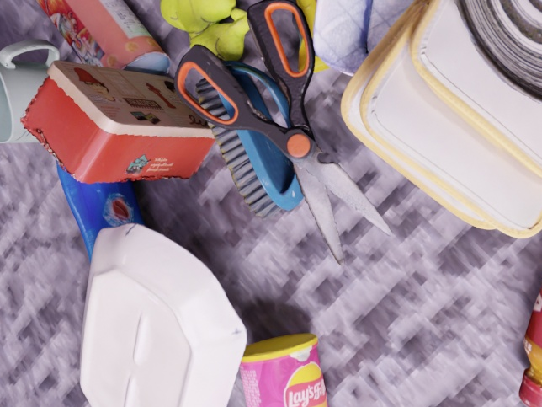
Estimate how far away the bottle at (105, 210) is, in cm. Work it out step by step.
Edge pixels: (57, 166), (91, 255)
True size parallel to the image plane ≈ 9.2 cm
Apparent size = √((91 - 57)² + (255 - 166)²) = 95 px
Focal length ≈ 770 px
Depth = focal length · true size / apparent size = 770 · 9.2 / 95 = 74.6 cm
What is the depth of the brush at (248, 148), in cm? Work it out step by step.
Edge pixels: (240, 62), (266, 216)
True size parallel to the image plane ≈ 13.5 cm
Apparent size = √((266 - 240)² + (216 - 62)²) = 156 px
Depth = focal length · true size / apparent size = 770 · 13.5 / 156 = 66.6 cm
